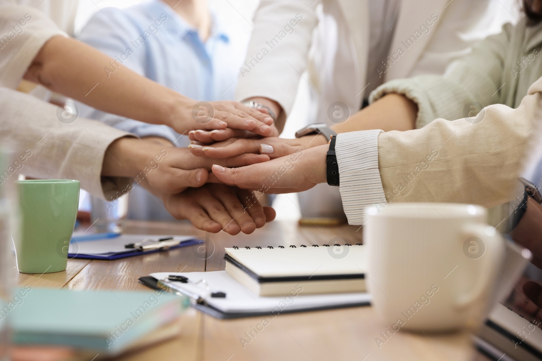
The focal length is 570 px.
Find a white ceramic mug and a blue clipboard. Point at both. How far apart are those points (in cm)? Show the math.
White ceramic mug: at (431, 265), depth ~ 49.7 cm
Blue clipboard: at (115, 247), depth ~ 99.1 cm
Gap in the image plane ~ 41.0 cm
Depth gap = 99.1 - 49.7 = 49.4 cm
Straight-line distance = sqrt(gap in the image plane**2 + depth gap**2) = sqrt(41.0**2 + 49.4**2) = 64.2 cm
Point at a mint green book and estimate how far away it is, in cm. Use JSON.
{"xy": [89, 316], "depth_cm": 49.4}
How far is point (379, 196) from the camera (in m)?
0.870
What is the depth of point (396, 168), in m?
0.858
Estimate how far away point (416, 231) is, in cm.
50.0
